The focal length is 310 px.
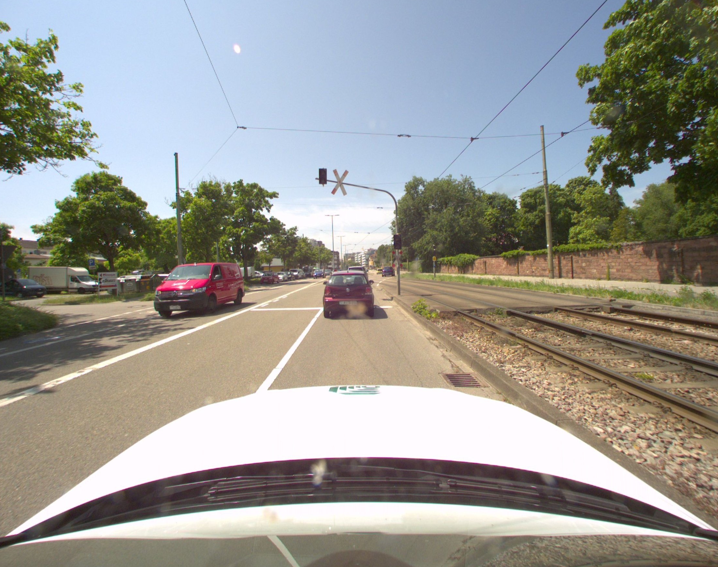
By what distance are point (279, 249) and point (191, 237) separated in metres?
24.2

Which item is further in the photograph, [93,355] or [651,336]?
[651,336]

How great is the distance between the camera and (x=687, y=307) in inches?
336

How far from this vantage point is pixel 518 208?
7994 centimetres

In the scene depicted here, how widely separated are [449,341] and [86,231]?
1090 inches

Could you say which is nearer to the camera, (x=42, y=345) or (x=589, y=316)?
(x=42, y=345)

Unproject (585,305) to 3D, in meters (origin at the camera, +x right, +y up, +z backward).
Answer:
(7.16, -0.67, -10.22)

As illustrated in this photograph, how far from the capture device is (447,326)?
7967mm

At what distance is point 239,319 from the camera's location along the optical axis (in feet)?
32.4

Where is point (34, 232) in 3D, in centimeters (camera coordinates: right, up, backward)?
(-2196, 342, -2050)

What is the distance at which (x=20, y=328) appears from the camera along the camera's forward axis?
30.3ft

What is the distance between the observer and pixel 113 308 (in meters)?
16.2

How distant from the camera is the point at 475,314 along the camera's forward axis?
9.87 m

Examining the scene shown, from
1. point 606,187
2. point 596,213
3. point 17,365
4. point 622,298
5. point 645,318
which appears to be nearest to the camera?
point 17,365

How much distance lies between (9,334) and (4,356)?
3682 millimetres

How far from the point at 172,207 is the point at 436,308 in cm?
2488

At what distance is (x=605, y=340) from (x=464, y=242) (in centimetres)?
5319

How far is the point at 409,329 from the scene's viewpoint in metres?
7.97

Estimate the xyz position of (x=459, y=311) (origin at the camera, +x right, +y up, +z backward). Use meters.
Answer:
(3.08, -0.83, -9.89)

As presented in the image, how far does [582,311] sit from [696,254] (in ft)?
31.5

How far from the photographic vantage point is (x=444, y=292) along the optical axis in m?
16.7

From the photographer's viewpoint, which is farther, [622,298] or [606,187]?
[606,187]

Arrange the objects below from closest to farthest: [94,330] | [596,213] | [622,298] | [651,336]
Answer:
1. [651,336]
2. [94,330]
3. [622,298]
4. [596,213]
